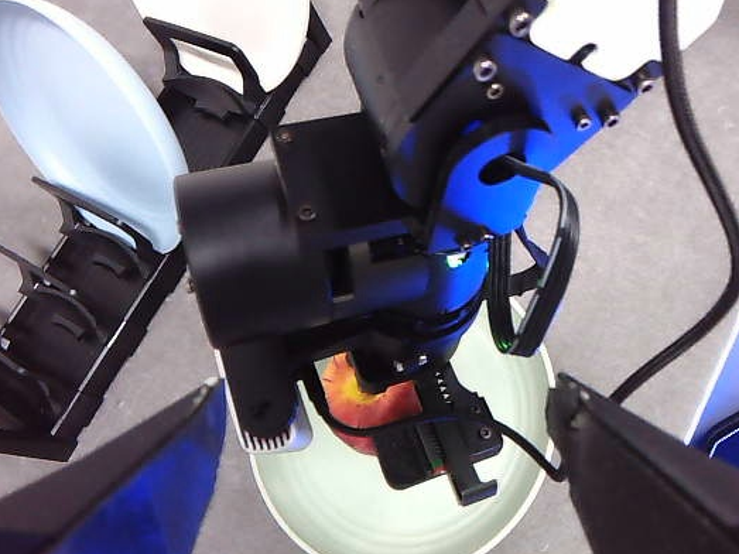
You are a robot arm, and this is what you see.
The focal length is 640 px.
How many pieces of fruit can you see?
One
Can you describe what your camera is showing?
A black and blue robot arm reaches over a red and yellow fruit on a pale green dish, with a black rack holding other dishes nearby on a grey surface.
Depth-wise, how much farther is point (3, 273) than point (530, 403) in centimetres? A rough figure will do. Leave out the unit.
19
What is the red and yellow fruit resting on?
A pale green plate
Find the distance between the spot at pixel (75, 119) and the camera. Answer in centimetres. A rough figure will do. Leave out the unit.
50
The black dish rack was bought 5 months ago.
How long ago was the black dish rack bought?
5 months ago
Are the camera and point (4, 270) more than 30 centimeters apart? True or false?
True.
